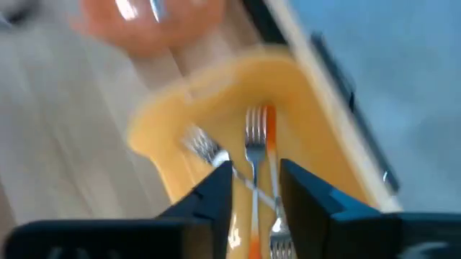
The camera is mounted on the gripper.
On the horizontal axis of the image, the gripper is positioned relative to the yellow bin @ 209,101 on the right.
From the yellow bin @ 209,101, the spot where the fork @ 255,129 is lies, in the camera's frame, 0.045 meters to the right, 0.026 meters down and 0.014 meters forward.
